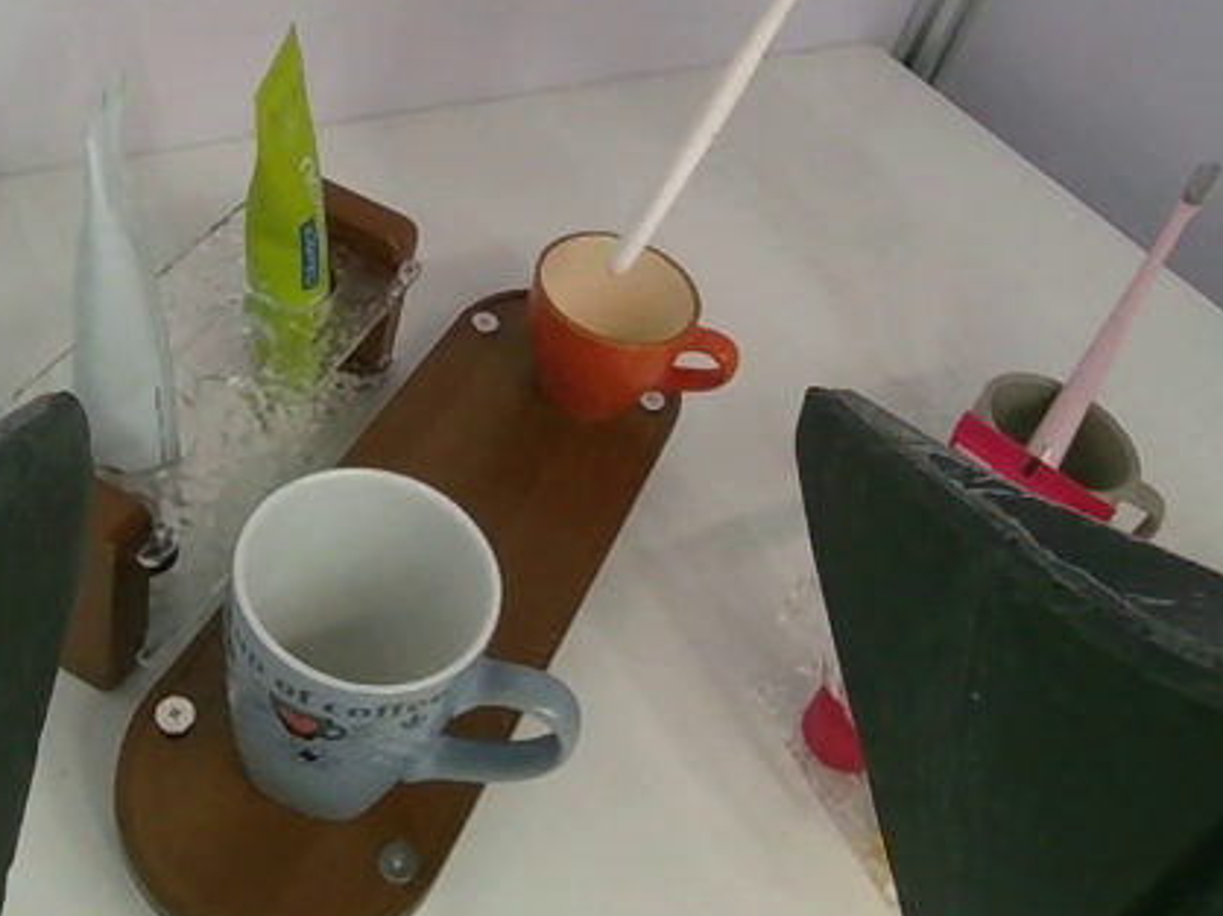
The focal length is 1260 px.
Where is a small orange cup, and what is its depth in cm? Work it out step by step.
Position in the image: (621, 329)
Opposite edges: (534, 343), (697, 296)
Apparent size = √((697 − 534)² + (343 − 296)²) = 170 px
Actual size ≈ 6.7 cm
Distance from the camera = focal length × actual size ÷ apparent size = 1260 × 6.7 ÷ 170 = 49.7 cm
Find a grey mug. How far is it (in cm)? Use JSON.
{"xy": [364, 563], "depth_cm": 34.7}
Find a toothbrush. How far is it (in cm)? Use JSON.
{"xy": [1069, 408], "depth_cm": 51.9}
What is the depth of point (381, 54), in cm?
65.3
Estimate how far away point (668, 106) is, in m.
0.754
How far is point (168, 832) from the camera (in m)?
0.345
